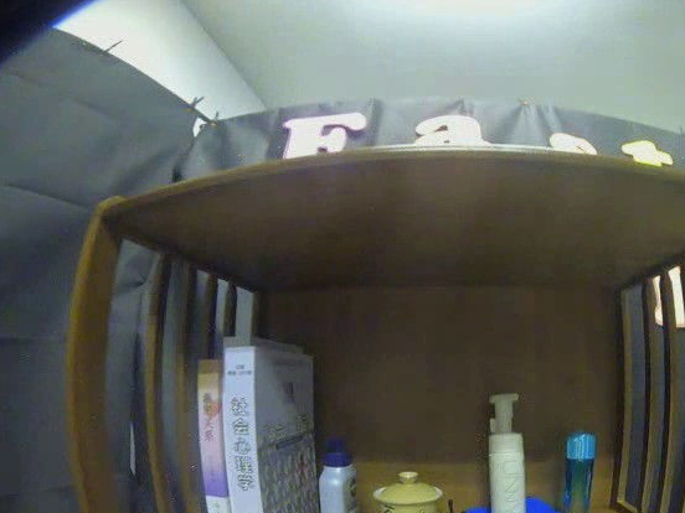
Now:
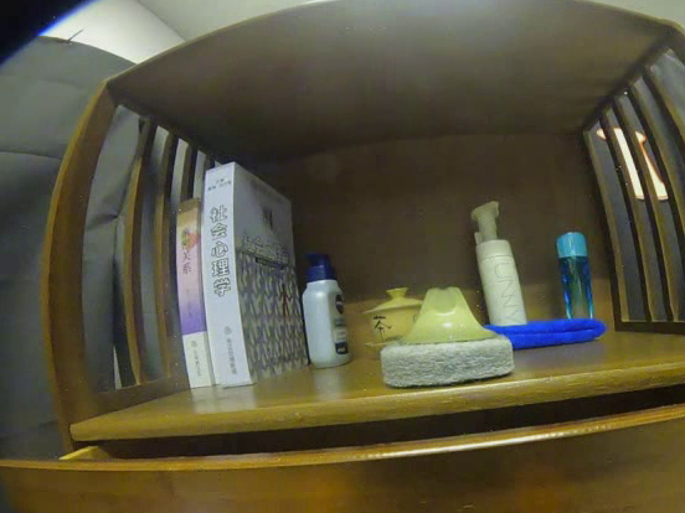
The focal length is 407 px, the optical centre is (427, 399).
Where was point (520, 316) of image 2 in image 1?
[520, 509]
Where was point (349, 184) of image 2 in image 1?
[375, 333]
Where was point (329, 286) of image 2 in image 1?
[345, 473]
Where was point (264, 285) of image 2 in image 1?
[284, 468]
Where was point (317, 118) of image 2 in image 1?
[347, 265]
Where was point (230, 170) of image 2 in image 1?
[250, 350]
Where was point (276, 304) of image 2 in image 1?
[294, 479]
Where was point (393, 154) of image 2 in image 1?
[423, 303]
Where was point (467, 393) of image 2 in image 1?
out of view
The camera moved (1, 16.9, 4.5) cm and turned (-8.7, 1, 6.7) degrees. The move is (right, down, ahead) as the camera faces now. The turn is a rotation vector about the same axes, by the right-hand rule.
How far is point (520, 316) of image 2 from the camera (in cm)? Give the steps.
Match in image 1: (520, 509)
Lens distortion: too large to triangulate
Depth by eye: about 43.9 cm
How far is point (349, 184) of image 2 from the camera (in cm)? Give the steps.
Match in image 1: (375, 333)
Lens distortion: too large to triangulate
Depth by eye: about 48.9 cm
